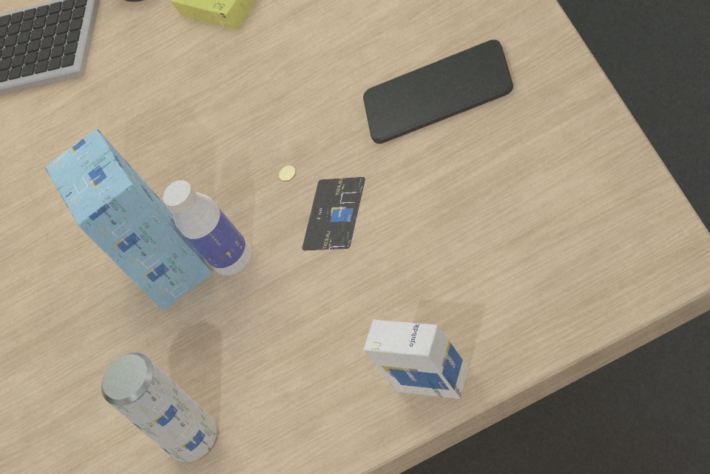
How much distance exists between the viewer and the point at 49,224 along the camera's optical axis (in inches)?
64.76

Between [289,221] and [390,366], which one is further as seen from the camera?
[289,221]

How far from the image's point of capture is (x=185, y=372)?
145.6 cm

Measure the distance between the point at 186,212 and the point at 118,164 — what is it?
80 mm

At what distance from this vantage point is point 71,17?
71.13 inches

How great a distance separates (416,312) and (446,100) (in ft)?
0.804

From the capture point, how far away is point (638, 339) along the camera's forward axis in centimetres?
129.6

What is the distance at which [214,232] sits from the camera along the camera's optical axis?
4.744 feet

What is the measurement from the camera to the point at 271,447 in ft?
4.487

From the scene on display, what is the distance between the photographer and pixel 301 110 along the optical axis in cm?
158.6

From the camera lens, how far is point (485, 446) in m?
2.256

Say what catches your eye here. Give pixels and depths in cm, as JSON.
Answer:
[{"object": "box", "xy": [126, 219], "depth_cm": 140.8}, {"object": "can", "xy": [158, 407], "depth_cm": 131.3}]

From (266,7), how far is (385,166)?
0.310m

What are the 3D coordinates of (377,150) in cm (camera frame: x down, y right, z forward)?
(-8.9, 2.3, 151.3)

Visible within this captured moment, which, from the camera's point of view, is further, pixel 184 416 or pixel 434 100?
pixel 434 100

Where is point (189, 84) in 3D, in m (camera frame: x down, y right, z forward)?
(-0.176, -0.190, 1.679)

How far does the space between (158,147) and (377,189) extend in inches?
11.64

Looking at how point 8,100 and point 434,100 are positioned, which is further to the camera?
point 8,100
